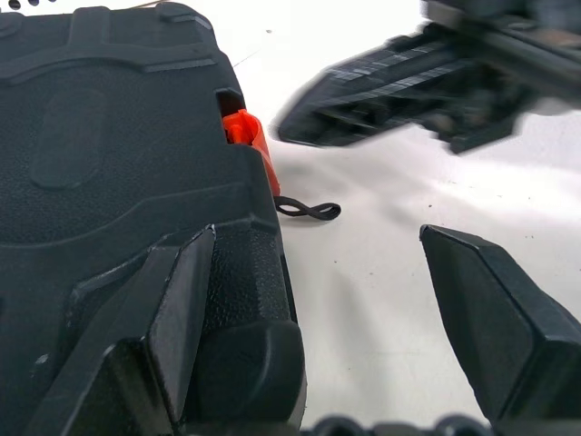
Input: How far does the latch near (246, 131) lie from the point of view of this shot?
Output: Around 0.137 m.
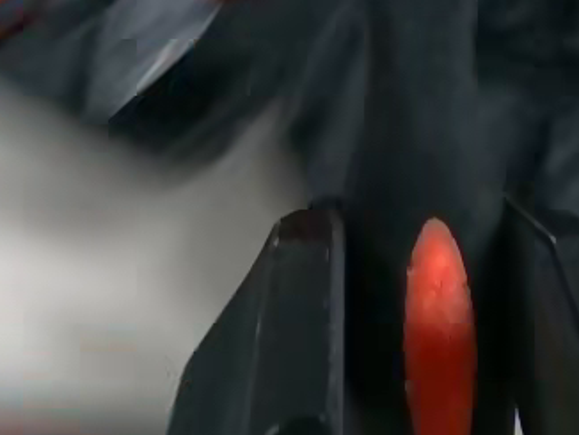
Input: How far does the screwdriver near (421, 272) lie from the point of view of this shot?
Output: Around 0.077 m.
